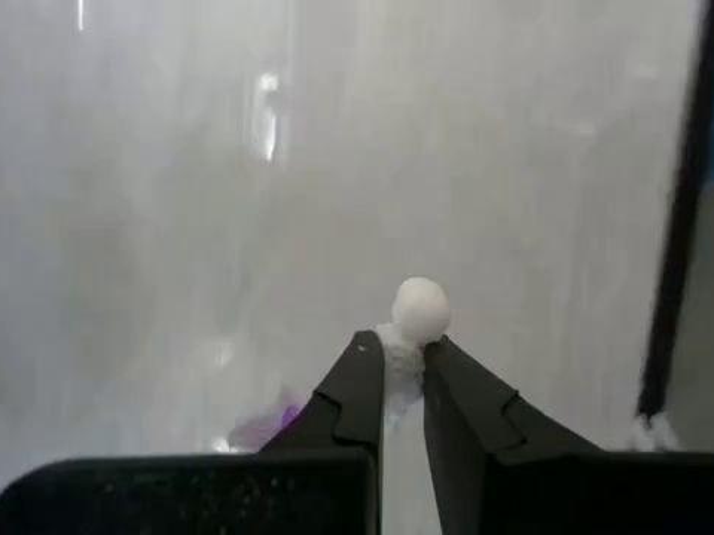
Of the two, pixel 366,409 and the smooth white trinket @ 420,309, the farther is the smooth white trinket @ 420,309.
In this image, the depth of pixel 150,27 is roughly 0.13 m.
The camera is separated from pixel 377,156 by 0.16 m.
